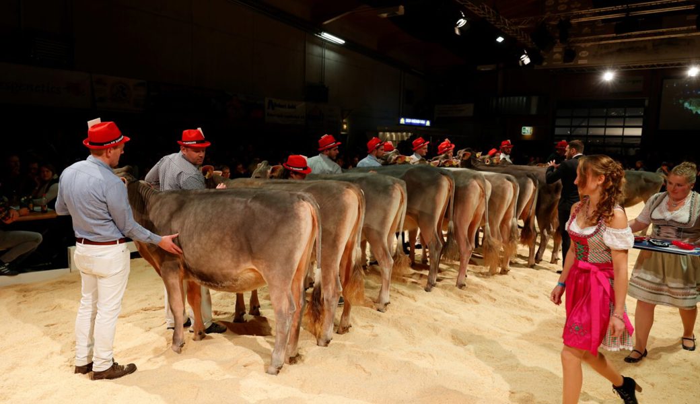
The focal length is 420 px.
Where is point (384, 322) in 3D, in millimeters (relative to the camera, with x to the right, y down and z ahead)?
(385, 1336, 4695)

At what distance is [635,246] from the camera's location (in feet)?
9.73

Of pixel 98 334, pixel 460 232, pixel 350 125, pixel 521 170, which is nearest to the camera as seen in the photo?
pixel 98 334

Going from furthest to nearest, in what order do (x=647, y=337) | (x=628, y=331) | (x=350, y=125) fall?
(x=350, y=125) → (x=647, y=337) → (x=628, y=331)

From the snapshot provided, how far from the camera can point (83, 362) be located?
3295 millimetres

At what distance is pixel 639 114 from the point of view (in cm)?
2009

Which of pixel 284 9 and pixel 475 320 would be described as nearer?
pixel 475 320

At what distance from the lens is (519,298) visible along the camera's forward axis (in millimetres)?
5559

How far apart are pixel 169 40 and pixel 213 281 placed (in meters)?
10.7

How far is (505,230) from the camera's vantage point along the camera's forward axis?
721 cm

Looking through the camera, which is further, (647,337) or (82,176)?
(647,337)

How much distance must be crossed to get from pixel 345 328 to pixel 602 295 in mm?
2549

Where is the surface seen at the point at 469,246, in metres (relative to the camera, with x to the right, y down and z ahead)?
(1.79, 0.67, 6.33)

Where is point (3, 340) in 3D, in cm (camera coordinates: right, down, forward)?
(-323, 129, 393)

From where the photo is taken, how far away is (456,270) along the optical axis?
7102mm

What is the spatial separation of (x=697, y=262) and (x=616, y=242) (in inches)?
77.1

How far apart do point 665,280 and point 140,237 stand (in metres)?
4.33

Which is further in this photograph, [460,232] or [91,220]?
[460,232]

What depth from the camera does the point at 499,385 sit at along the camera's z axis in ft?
10.9

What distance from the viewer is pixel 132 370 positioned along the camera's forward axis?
3.34m

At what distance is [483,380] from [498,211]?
397cm

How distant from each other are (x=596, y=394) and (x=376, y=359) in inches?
67.3

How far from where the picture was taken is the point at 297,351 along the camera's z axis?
3.73 m
